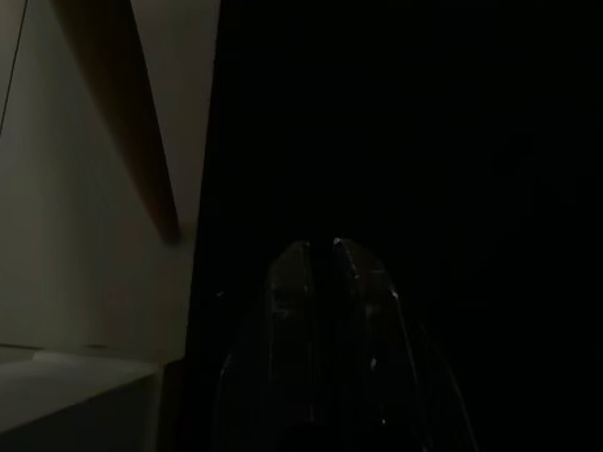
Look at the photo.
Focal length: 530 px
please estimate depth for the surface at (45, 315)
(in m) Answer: 0.739 metres
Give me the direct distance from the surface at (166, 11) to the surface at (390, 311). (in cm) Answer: 84.4 centimetres
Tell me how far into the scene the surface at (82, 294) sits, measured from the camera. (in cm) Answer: 74.2 centimetres
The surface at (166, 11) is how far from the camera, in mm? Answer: 813 millimetres
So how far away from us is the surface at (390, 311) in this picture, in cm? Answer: 7.8 centimetres
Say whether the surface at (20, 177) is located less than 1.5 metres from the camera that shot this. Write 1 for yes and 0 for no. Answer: 1
